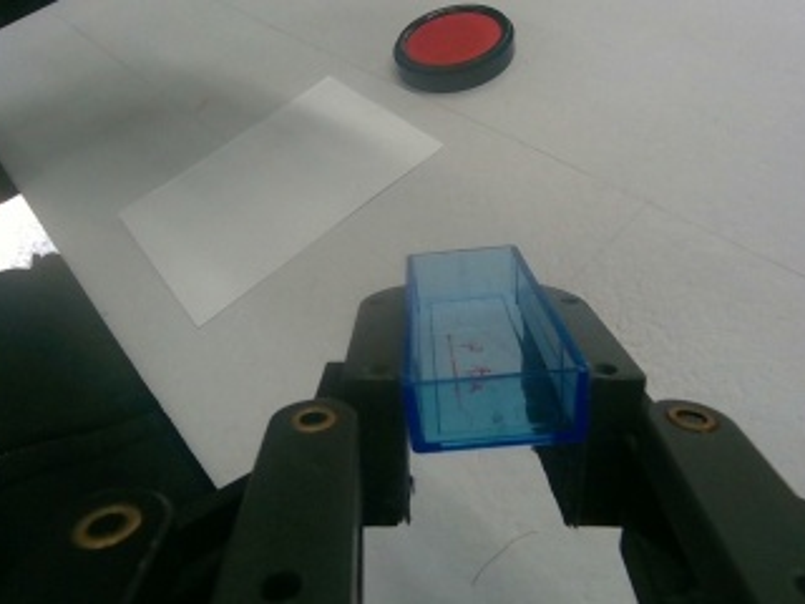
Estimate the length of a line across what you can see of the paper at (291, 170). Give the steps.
Physical span ~ 14.6 cm
Edges: (159, 269), (379, 106)
Apparent span = sqrt((379 - 159)**2 + (269 - 106)**2) = 274 px
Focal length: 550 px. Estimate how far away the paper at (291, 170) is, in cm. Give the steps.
Depth = focal length * physical span / apparent span = 550 * 14.6 / 274 = 29.3 cm
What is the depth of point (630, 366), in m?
0.08
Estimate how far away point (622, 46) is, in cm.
29.4
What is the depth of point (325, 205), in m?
0.27
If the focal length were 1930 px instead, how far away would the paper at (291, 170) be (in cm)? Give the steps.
Depth = focal length * physical span / apparent span = 1930 * 14.6 / 274 = 102.8 cm
